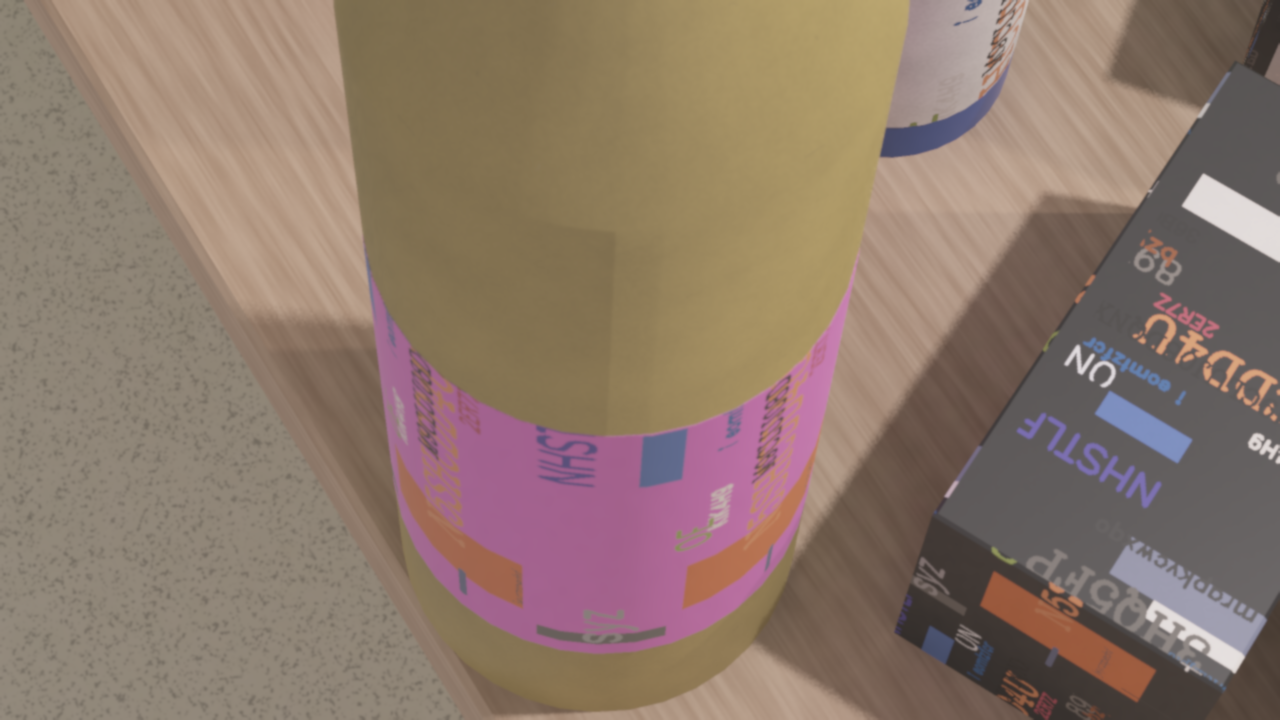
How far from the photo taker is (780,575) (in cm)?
63.2

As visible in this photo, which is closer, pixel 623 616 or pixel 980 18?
pixel 623 616

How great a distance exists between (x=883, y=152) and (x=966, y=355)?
0.05 metres

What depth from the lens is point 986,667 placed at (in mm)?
637

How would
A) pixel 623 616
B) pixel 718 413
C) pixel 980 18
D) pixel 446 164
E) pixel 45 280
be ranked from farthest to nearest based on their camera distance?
pixel 45 280 → pixel 980 18 → pixel 623 616 → pixel 718 413 → pixel 446 164

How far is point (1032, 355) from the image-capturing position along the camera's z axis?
26.86 inches

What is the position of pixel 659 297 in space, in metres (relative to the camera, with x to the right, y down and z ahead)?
(0.003, -0.010, 0.454)

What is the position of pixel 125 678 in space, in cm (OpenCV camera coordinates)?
(-24.6, 15.2, 141.6)

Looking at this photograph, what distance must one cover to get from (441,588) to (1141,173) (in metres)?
0.20

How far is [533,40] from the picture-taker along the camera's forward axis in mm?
415

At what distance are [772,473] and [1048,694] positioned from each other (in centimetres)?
11.0

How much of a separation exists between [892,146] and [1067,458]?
128 millimetres

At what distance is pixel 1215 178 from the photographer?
62.0cm

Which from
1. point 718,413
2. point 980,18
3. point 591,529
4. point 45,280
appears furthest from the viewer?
point 45,280

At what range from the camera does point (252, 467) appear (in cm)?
146.3

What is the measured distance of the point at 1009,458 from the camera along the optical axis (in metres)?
0.59

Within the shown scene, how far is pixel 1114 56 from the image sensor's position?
2.347ft

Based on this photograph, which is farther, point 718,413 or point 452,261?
point 718,413

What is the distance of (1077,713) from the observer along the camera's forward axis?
628 mm

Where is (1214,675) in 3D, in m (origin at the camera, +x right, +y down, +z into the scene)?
(0.111, 0.061, 0.575)

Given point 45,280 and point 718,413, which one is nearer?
point 718,413

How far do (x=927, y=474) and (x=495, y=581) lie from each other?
12.8 centimetres

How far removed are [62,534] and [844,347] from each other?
2.742 feet
